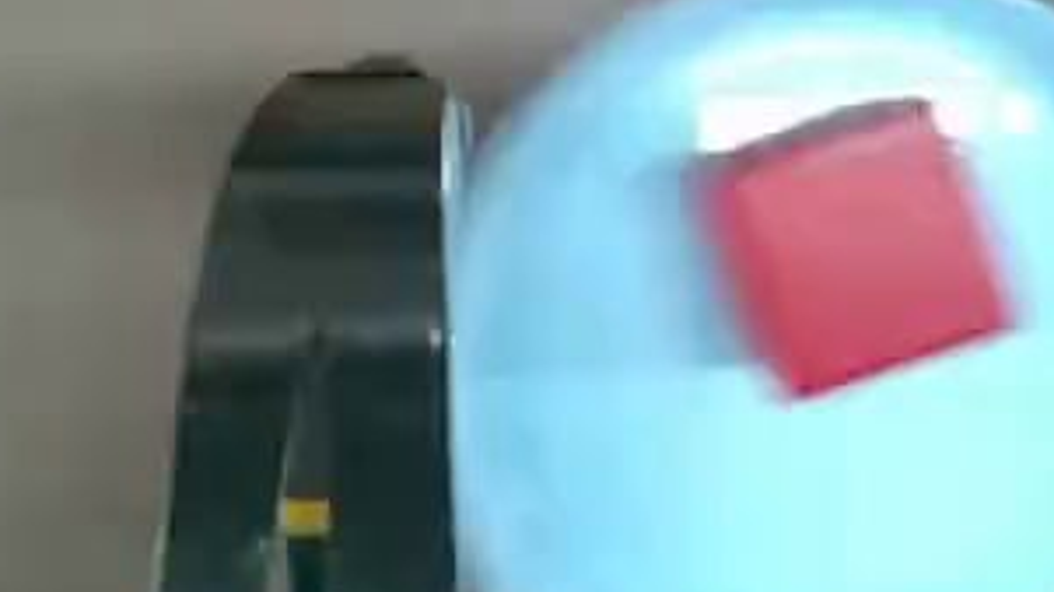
1. width of the cube seen at (x=852, y=246)?
53 millimetres
